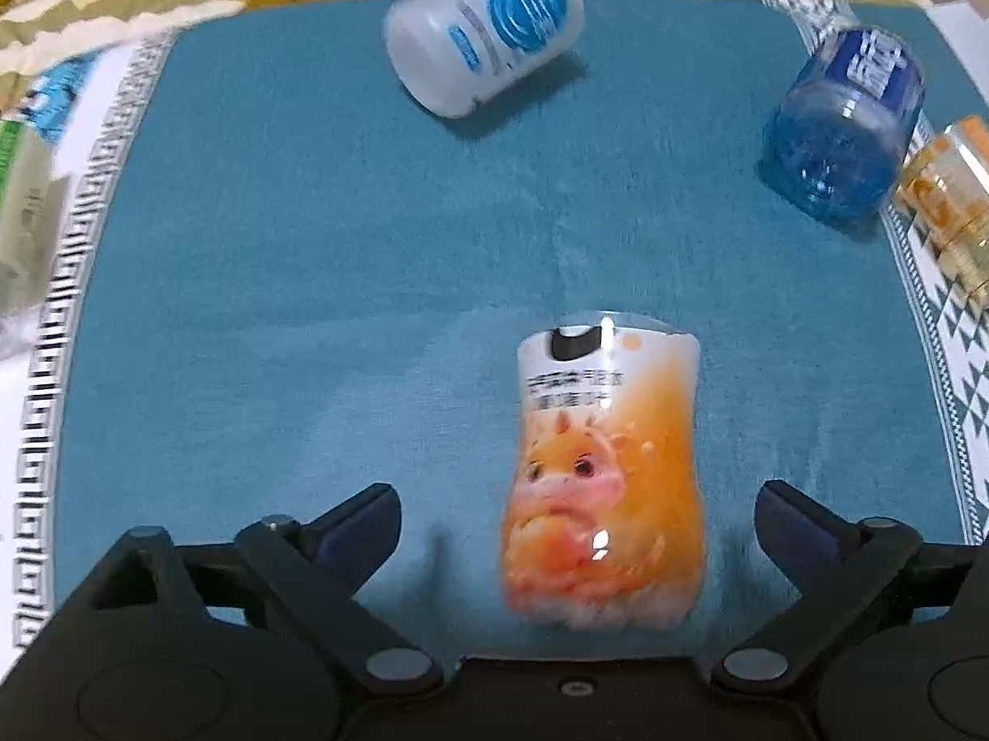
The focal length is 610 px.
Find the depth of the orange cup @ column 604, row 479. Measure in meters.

approximately 0.155 meters

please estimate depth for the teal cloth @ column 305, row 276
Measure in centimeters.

approximately 23.1 centimeters

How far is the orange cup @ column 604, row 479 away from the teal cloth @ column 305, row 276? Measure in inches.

approximately 6.1 inches

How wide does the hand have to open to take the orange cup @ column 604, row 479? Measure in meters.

approximately 0.050 meters

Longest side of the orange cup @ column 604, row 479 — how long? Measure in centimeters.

approximately 8.5 centimeters

